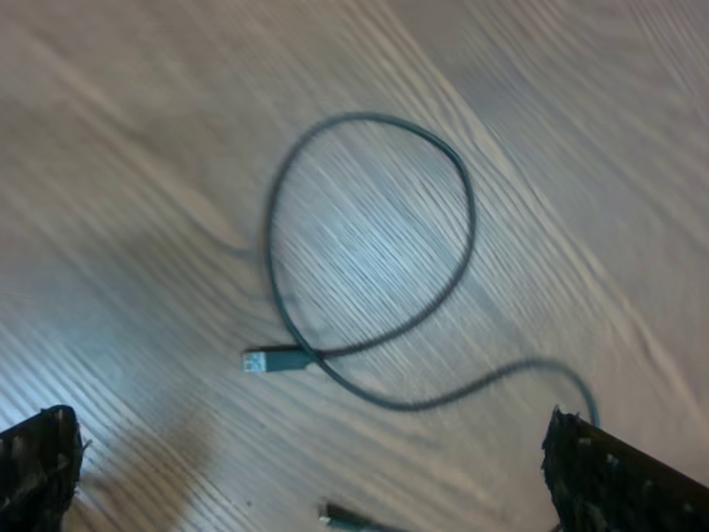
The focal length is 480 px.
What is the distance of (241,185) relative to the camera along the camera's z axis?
0.931 feet

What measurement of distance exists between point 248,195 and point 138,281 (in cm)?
8.3

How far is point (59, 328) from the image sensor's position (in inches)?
10.59

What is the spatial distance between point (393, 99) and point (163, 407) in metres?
0.237

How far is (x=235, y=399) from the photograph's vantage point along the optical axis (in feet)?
0.966

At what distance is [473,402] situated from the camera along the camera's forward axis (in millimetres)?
328

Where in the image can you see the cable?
(460, 222)

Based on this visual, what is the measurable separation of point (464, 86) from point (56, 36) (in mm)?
242

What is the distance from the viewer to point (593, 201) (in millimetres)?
334

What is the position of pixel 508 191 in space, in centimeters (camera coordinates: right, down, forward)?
(10.0, -4.9, 32.0)

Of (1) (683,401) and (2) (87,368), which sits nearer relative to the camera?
(2) (87,368)

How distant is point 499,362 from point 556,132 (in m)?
0.157

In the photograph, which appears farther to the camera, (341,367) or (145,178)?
(341,367)

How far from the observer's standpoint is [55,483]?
3.23 inches

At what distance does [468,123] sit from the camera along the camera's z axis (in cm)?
31.1

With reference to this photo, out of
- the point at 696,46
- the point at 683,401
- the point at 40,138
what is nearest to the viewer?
the point at 40,138

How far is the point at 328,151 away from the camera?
0.962ft

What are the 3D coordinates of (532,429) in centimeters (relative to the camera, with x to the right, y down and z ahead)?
(12.2, 11.3, 33.9)
